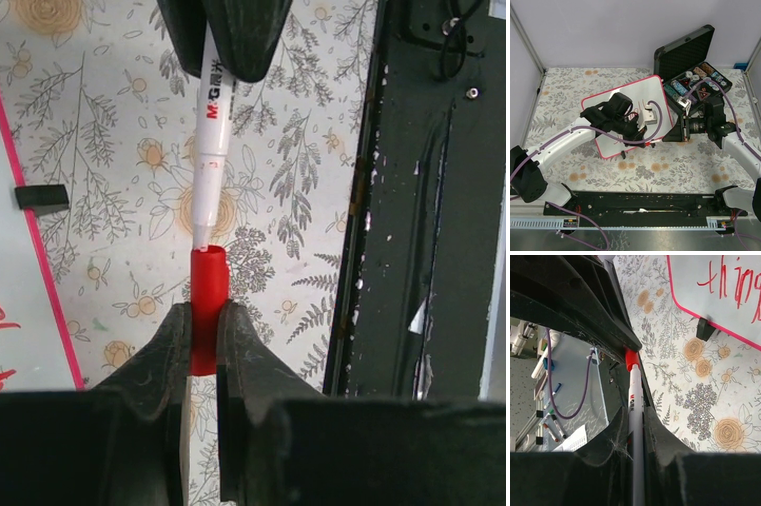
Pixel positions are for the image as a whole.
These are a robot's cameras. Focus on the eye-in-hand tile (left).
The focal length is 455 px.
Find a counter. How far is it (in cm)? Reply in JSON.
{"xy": [107, 127], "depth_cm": 30.7}
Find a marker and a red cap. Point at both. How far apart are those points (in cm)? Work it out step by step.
Marker: at (210, 137), depth ~ 12.2 cm
Red cap: at (207, 280), depth ~ 13.6 cm
Gap in the image plane ~ 3.9 cm
Depth gap = 13.6 - 12.2 = 1.4 cm
Straight-line distance = sqrt(gap in the image plane**2 + depth gap**2) = sqrt(3.9**2 + 1.4**2) = 4.1 cm
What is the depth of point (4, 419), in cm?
3.2
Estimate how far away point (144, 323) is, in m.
0.314
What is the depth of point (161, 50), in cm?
31.3
